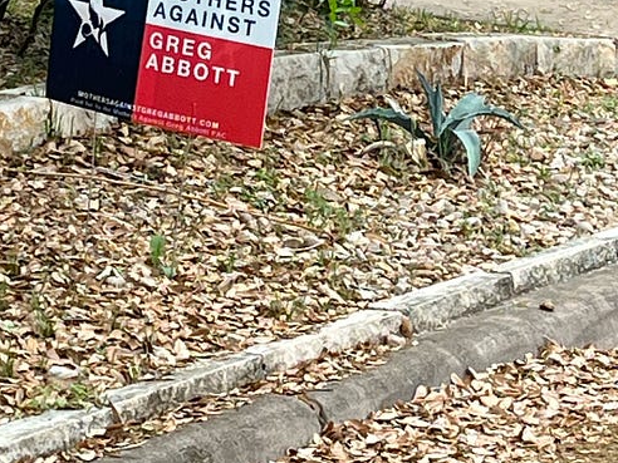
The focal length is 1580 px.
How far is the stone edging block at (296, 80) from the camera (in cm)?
718.8
